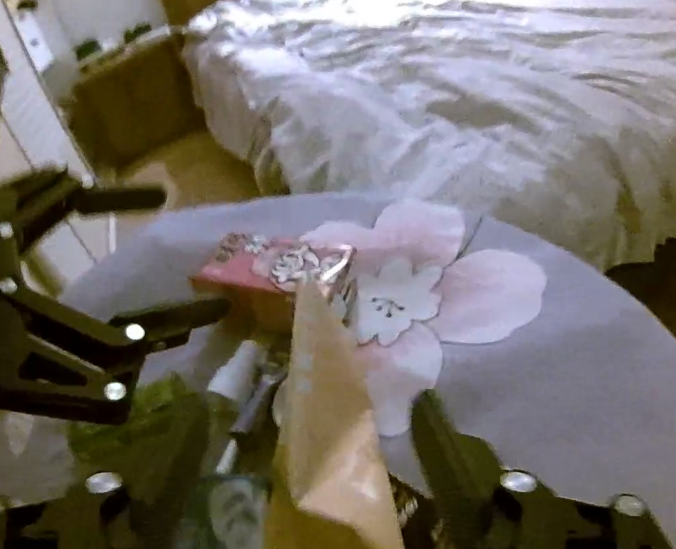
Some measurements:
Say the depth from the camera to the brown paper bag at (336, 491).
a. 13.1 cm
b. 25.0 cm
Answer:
a
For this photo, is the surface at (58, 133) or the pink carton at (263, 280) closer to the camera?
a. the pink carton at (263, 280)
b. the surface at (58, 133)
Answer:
a
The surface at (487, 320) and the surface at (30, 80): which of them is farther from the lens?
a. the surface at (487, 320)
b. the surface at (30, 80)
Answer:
b
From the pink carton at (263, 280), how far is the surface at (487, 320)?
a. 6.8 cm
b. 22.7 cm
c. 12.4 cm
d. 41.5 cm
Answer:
c
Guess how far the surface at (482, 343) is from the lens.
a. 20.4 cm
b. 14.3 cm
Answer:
a
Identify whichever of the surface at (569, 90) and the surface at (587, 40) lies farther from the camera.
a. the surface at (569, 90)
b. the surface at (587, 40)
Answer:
b
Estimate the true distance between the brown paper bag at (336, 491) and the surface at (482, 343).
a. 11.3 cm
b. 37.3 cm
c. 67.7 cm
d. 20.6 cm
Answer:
a
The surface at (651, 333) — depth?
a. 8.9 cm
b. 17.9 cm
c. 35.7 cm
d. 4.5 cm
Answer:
b
